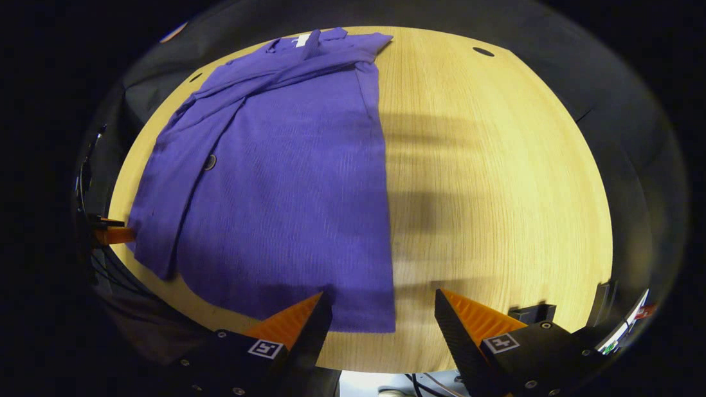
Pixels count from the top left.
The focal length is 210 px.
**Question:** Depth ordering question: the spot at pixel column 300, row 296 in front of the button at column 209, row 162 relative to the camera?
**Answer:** yep

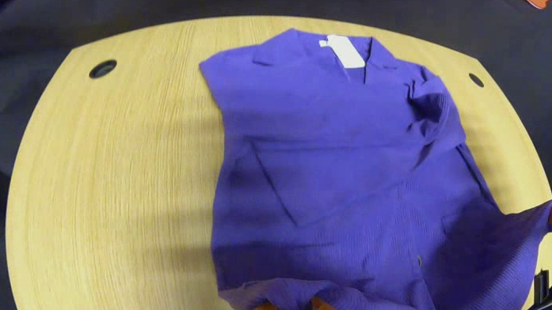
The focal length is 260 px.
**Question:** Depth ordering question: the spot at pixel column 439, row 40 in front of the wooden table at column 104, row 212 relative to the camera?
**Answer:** nope

